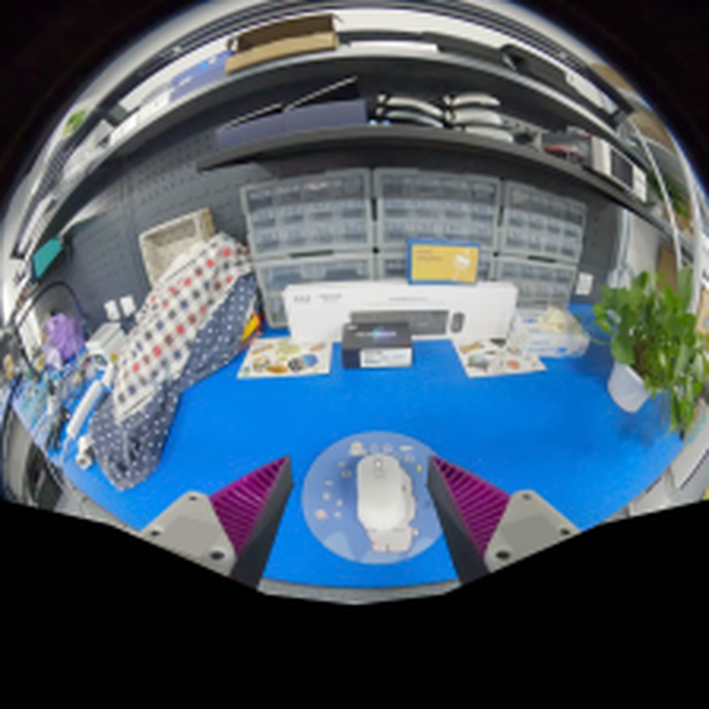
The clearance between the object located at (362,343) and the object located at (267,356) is 3.2 cm.
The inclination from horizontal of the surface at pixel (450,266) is 90°.
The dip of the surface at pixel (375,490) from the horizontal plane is 11°.
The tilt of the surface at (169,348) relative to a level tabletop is 84°.
